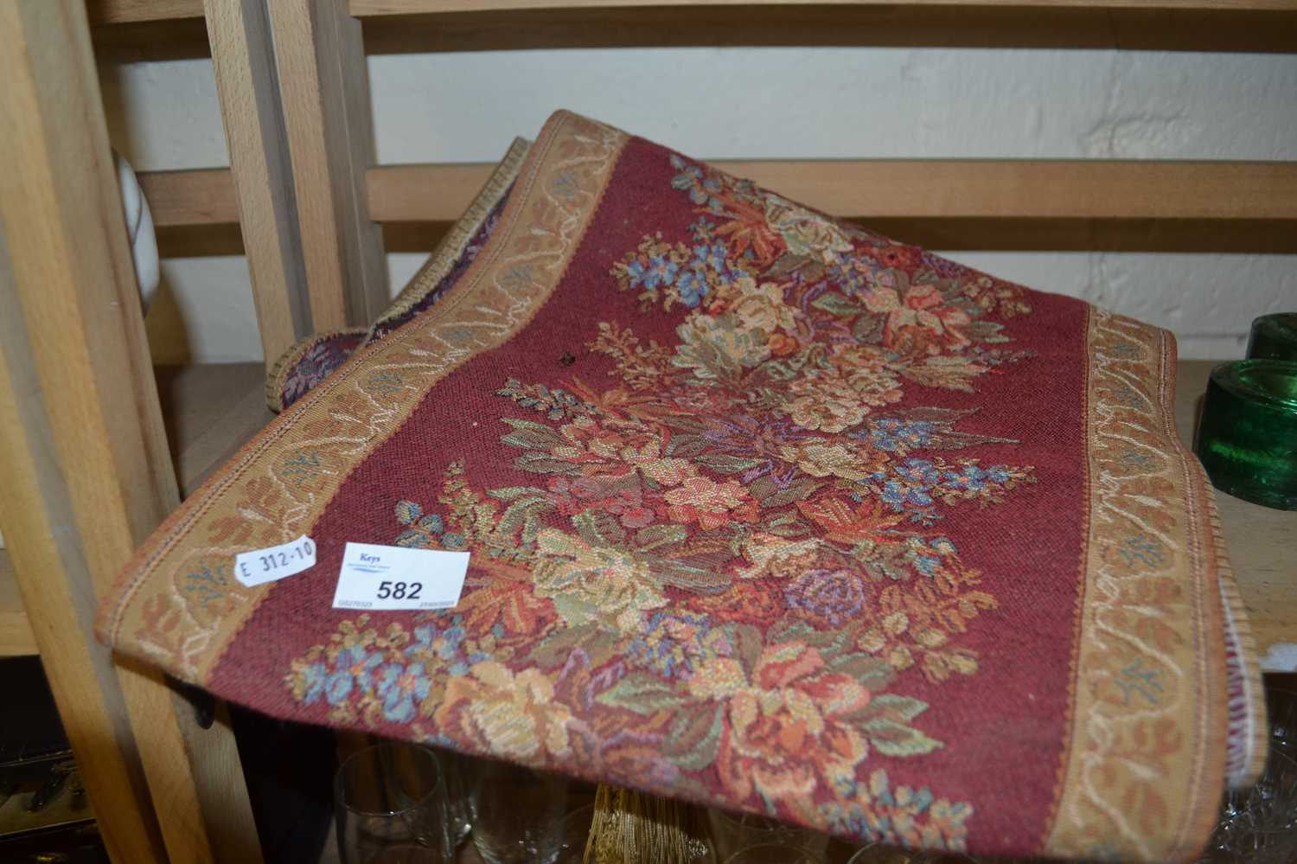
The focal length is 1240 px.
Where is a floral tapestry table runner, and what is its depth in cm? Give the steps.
Position in the image: (744, 526)
Endpoints: (246, 448), (1242, 619)
Size in the image = √((1242 − 246)² + (619 − 448)²) = 1011 px
Real size ≈ 32.1 cm
Depth = focal length × real size ÷ size in the image = 1240 × 32.1 ÷ 1011 = 39.4 cm
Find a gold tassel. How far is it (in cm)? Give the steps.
Position in the image: (642, 830)
Endpoints: (590, 822), (705, 838)
Size in the image = √((705 − 590)² + (838 − 822)²) = 116 px
Real size ≈ 4.2 cm
Depth = focal length × real size ÷ size in the image = 1240 × 4.2 ÷ 116 = 44.9 cm
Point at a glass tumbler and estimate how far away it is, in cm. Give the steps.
Position in the image: (760, 835)
Endpoints: (711, 828), (827, 842)
Size in the image = √((827 − 711)² + (842 − 828)²) = 117 px
Real size ≈ 4.4 cm
Depth = focal length × real size ÷ size in the image = 1240 × 4.4 ÷ 117 = 46.6 cm
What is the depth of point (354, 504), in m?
0.40
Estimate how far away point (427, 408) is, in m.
0.44
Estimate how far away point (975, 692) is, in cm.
34.4
